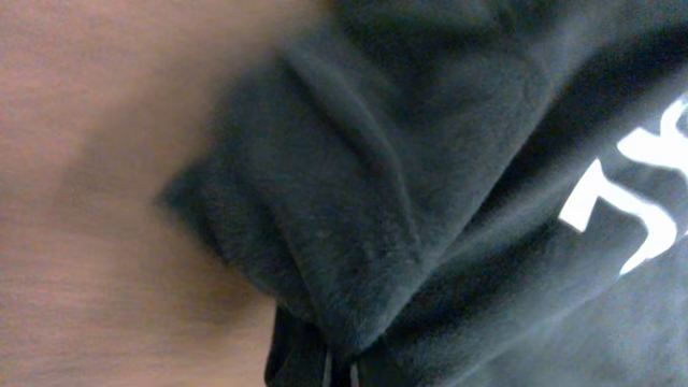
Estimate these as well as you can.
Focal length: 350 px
Question: How should the TCP move, along its own three axes, to reach the black garment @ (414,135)? Reply in plain English.
Answer: Move 3.1 centimeters to the right, 2.7 centimeters up and 8.0 centimeters forward.

